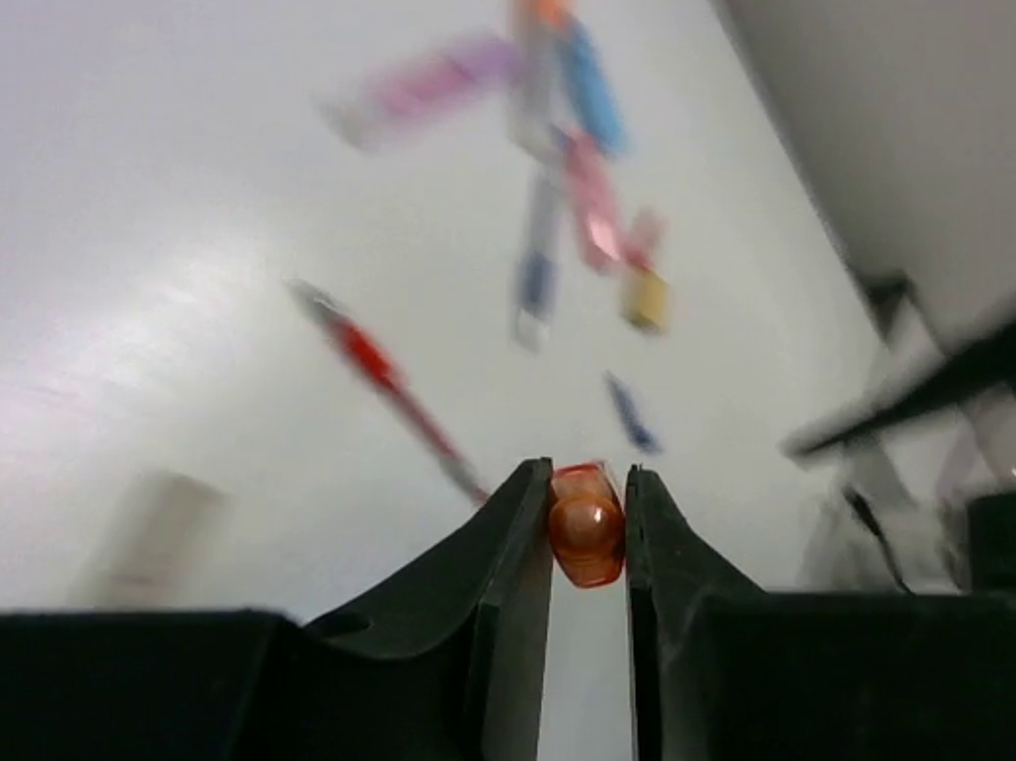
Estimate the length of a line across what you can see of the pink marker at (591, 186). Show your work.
True size ~ 8.3 cm
Endpoints: (581, 133), (607, 268)
Size in pixels = sqrt((607 - 581)**2 + (268 - 133)**2) = 137 px
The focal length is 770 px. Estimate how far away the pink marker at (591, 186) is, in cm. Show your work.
Depth = focal length * true size / size in pixels = 770 * 8.3 / 137 = 46.6 cm
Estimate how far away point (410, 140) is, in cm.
37.4
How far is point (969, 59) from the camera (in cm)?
65.7
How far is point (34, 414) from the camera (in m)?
0.245
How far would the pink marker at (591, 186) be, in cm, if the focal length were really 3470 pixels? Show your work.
Depth = focal length * true size / size in pixels = 3470 * 8.3 / 137 = 210.2 cm
